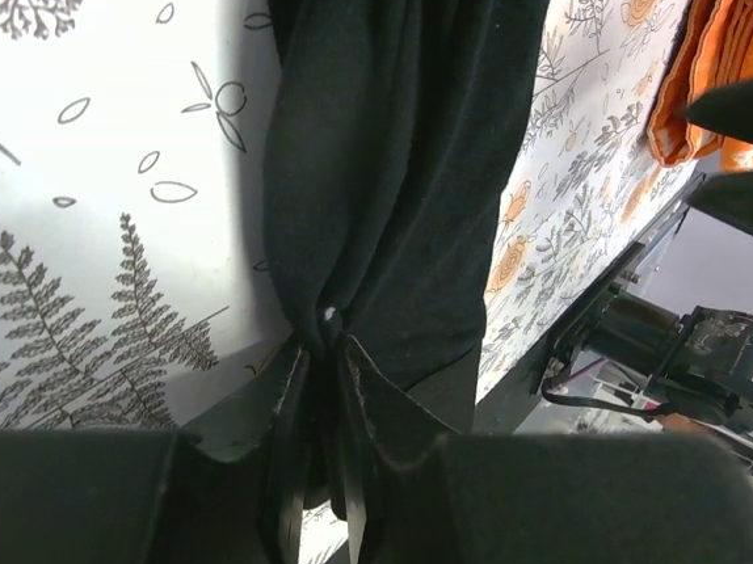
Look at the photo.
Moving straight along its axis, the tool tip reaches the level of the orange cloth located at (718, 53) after 0.21 m.
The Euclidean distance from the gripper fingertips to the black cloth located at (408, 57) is 0.08 m.
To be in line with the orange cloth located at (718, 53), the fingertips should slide 0.23 m to the right.
